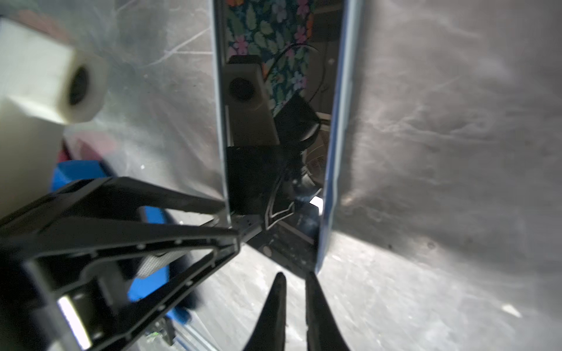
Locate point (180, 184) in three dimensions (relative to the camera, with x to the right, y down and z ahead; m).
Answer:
(-0.107, 0.013, 0.186)

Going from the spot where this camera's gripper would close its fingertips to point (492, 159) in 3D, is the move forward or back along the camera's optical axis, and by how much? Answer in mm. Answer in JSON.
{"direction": "back", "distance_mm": 22}

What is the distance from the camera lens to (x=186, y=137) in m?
0.159

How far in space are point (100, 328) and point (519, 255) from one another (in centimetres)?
17.8

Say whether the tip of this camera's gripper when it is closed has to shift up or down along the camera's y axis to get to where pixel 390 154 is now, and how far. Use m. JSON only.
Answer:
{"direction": "up", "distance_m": 0.057}

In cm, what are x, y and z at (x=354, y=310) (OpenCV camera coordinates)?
(3.9, 8.5, 12.6)

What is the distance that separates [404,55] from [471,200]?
0.199 ft

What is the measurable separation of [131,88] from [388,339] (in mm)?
269

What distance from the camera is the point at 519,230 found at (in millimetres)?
74

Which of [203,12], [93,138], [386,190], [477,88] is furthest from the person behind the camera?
[93,138]

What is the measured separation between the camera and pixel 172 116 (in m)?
0.160

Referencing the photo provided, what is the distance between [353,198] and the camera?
10.4cm

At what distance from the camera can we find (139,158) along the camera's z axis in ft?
0.688

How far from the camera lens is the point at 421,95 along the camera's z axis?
0.077 metres

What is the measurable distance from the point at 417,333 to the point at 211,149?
16.8 cm

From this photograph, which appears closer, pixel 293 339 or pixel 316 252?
pixel 316 252

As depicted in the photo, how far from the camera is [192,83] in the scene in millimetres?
138

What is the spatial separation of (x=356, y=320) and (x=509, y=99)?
0.134 m

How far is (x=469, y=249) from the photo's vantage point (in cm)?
8.5

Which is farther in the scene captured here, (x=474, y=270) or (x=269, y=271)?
(x=269, y=271)

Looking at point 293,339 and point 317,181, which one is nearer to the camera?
point 317,181

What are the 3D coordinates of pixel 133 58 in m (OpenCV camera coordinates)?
(-0.134, -0.087, 0.163)

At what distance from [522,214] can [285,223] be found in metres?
0.103

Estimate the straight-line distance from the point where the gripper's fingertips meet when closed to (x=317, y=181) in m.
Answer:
0.049

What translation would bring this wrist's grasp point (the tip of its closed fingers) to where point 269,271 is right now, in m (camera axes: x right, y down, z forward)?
(-0.018, 0.026, 0.063)

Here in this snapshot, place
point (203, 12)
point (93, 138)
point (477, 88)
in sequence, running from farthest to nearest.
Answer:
point (93, 138) > point (203, 12) > point (477, 88)

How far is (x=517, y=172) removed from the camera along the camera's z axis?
7.0 cm
